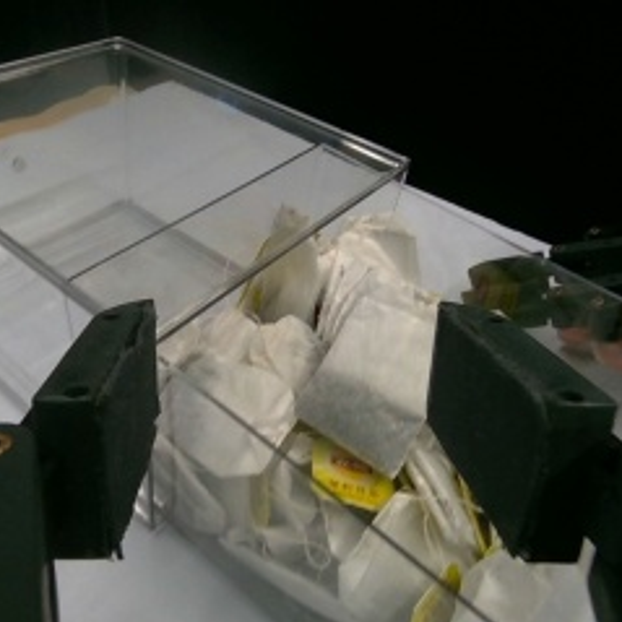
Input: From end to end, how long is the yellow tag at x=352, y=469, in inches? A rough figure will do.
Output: 1 in
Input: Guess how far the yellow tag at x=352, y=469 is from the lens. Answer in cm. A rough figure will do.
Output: 19 cm
